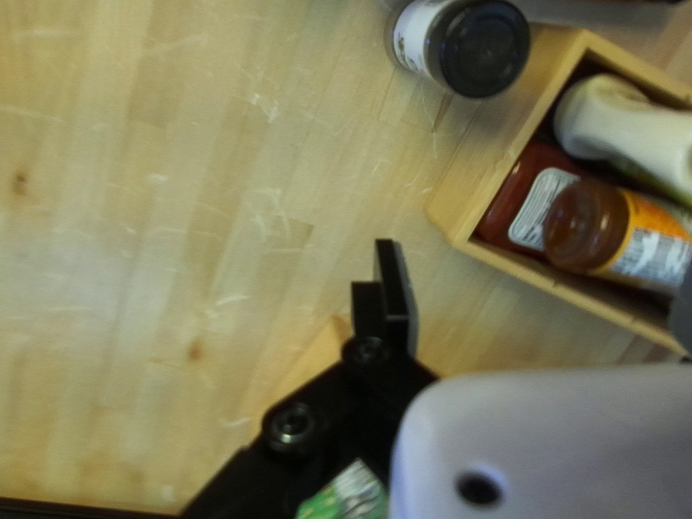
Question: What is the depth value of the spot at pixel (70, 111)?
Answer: about 30.9cm

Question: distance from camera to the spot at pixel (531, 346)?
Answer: about 47.3cm

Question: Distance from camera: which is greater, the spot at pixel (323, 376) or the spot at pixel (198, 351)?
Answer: the spot at pixel (198, 351)

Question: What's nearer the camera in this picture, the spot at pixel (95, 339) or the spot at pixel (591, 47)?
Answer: the spot at pixel (591, 47)

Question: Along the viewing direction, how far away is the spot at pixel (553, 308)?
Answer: about 45.6cm

